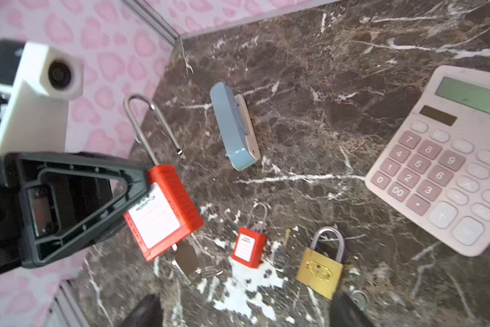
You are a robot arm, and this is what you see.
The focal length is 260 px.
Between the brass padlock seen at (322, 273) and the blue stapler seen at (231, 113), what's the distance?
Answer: 257 mm
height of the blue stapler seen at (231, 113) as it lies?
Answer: 64 mm
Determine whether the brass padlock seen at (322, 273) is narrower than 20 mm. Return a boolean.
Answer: False
